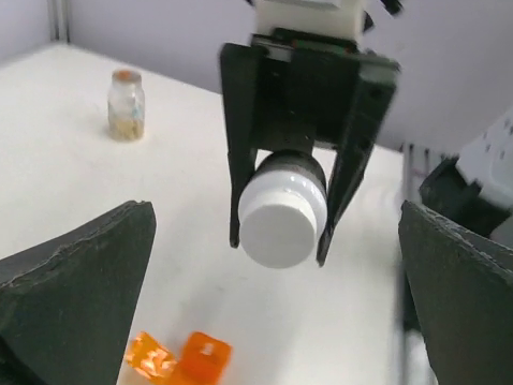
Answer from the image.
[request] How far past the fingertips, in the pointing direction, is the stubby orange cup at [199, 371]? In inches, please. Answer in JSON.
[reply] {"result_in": 0.2}
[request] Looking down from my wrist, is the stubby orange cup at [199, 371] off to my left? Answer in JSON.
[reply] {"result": true}
